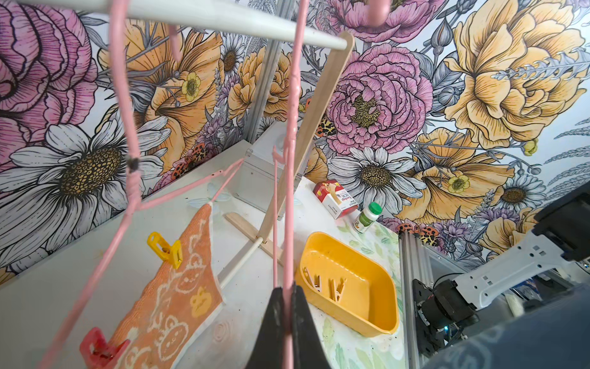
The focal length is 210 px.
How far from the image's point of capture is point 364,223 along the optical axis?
71.7cm

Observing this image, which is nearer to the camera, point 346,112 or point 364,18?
point 364,18

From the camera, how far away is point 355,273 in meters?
0.60

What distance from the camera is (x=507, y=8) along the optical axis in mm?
508

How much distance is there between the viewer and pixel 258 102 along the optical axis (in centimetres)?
82.6

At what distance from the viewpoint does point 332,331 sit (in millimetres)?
478

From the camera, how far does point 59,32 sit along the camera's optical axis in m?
0.25

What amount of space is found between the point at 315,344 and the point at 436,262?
90.5 cm

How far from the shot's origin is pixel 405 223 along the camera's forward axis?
0.85 meters

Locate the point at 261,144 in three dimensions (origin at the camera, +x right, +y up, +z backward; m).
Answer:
(-0.093, 0.105, -0.592)

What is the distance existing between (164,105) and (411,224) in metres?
0.89

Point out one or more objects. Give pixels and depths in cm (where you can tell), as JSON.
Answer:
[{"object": "yellow clothespin", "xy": [166, 250], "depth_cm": 21.2}, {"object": "red clothespin", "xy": [96, 348], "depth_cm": 14.9}, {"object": "red-and-white carton", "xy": [336, 199], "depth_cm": 76.0}, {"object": "pink hanger", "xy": [291, 159]}, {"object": "wooden stand", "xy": [321, 103], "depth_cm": 34.4}, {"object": "orange towel", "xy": [176, 301], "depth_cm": 32.0}]

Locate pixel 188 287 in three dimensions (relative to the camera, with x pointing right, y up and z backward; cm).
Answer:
(-16.5, -14.8, -32.9)

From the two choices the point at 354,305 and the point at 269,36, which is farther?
the point at 354,305

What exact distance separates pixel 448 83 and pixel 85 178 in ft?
2.90

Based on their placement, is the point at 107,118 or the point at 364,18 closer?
the point at 107,118

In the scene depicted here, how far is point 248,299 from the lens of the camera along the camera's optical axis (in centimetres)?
45.9

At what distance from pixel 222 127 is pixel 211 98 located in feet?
0.46
